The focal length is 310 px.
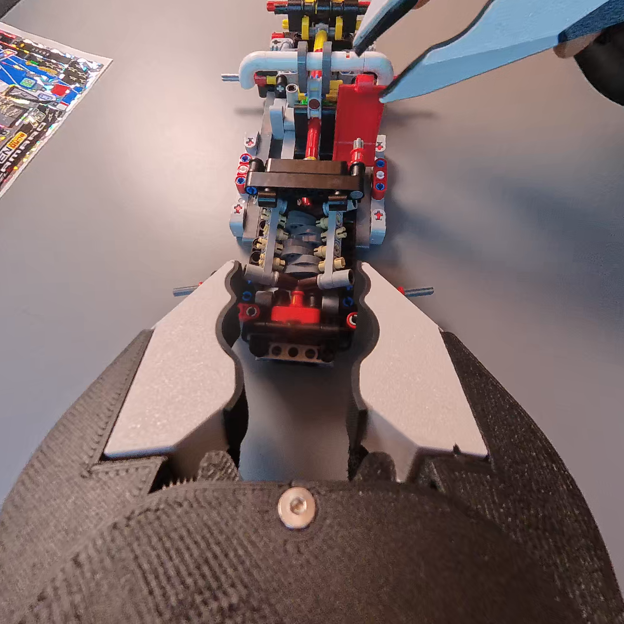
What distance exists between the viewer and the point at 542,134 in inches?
8.16

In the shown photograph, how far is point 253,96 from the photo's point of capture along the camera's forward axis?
221 millimetres

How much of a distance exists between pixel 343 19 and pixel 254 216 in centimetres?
12.5

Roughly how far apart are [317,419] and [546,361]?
12.1 cm

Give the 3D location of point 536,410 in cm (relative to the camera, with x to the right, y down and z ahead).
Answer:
(10.9, 4.7, 16.1)

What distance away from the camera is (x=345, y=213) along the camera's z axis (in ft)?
0.58

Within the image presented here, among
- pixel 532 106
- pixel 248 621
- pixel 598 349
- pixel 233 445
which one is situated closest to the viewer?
pixel 248 621

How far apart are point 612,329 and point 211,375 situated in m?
0.20

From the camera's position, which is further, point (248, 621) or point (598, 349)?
point (598, 349)

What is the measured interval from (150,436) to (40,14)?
0.40 meters

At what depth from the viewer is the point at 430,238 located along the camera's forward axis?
0.19 m

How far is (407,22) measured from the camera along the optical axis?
0.788 feet

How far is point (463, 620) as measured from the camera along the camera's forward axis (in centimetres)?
4.3

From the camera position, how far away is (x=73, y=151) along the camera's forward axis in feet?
0.68

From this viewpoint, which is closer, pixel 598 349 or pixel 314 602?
pixel 314 602

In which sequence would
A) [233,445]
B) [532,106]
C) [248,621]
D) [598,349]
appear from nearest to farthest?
[248,621]
[233,445]
[598,349]
[532,106]

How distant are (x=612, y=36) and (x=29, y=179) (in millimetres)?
405

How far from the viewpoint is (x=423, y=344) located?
0.297 ft

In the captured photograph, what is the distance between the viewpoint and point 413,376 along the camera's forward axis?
0.265 ft

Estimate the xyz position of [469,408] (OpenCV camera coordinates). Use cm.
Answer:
(3.5, 2.1, 7.4)

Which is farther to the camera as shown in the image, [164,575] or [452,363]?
[452,363]

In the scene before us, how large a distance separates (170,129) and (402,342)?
225 millimetres

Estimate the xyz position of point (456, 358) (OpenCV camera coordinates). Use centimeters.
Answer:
(3.9, 1.2, 8.6)
